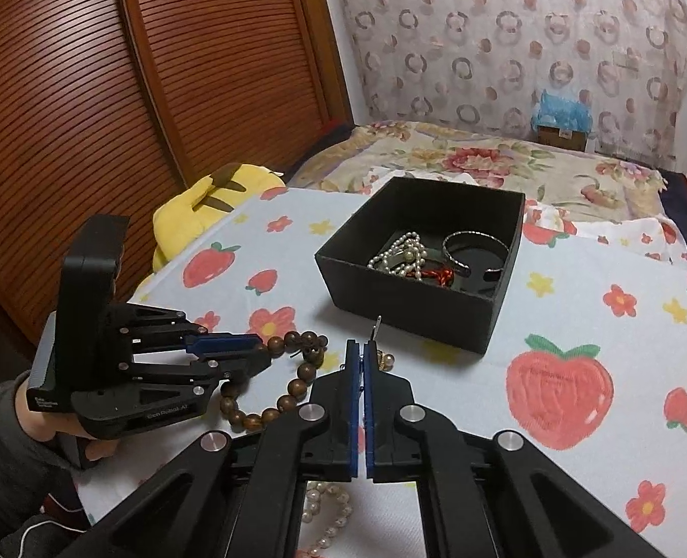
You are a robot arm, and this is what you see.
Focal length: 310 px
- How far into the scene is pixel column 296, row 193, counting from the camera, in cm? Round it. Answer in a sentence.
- From the viewpoint of this photo, pixel column 296, row 193 is 45 centimetres away.
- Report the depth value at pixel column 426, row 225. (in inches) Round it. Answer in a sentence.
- The estimated depth of pixel column 426, row 225 from the camera is 12 inches.
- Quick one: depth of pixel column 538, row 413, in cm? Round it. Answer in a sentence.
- The depth of pixel column 538, row 413 is 15 centimetres.
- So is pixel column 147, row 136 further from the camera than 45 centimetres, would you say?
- yep
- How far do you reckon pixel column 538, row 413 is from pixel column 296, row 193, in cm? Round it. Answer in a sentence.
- Pixel column 296, row 193 lies at a distance from pixel column 538, row 413 of about 41 centimetres.
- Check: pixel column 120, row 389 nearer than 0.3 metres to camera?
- yep
